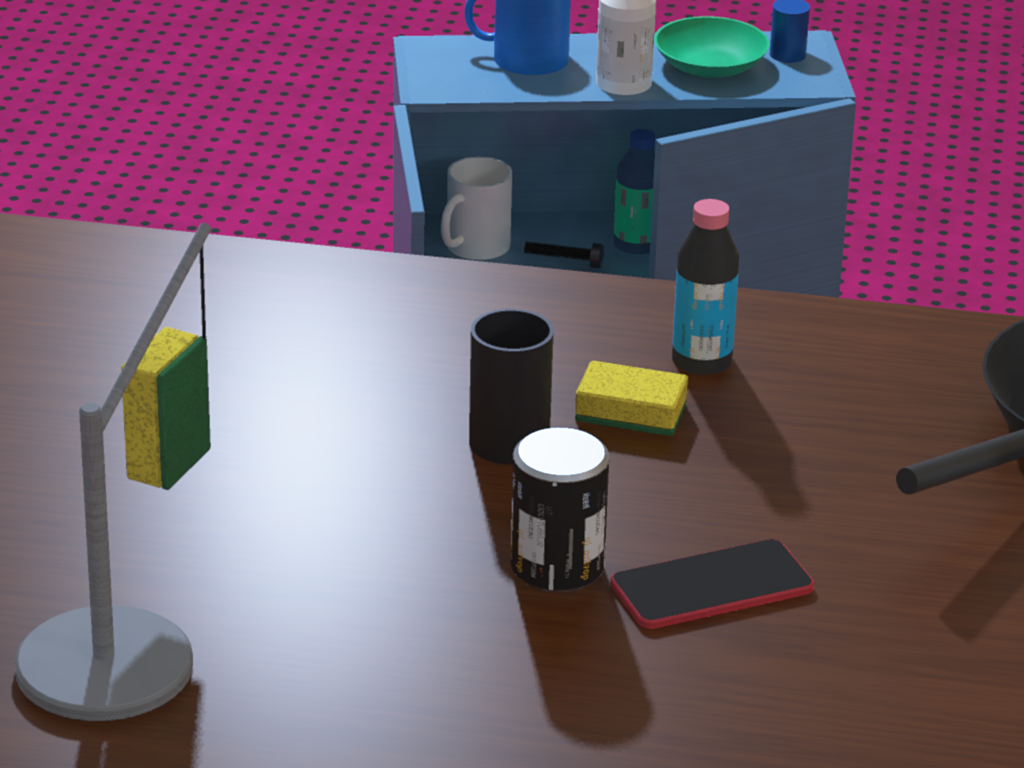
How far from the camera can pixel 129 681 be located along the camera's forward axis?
2.38m

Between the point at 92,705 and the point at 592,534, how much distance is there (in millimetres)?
411

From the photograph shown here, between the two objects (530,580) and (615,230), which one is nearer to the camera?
(530,580)

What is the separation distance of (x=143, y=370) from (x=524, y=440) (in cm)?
30.5

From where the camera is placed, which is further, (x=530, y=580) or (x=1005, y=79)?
(x=1005, y=79)

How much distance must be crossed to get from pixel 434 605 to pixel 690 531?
9.08 inches

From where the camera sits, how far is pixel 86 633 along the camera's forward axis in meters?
2.43

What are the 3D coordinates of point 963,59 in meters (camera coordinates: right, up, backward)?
(0.771, 0.554, -5.487)

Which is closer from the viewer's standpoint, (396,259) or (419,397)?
(419,397)

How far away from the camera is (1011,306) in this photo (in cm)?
477.5

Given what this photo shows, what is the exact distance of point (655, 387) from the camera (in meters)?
2.72

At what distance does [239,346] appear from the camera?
2815 mm

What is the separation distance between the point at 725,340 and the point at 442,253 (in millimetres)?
1127

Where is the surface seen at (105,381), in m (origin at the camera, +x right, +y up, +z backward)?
(-0.349, 0.002, -2.761)

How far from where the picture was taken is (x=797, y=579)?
251.8 centimetres

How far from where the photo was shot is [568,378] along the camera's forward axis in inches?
109.53

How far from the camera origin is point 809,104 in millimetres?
3717
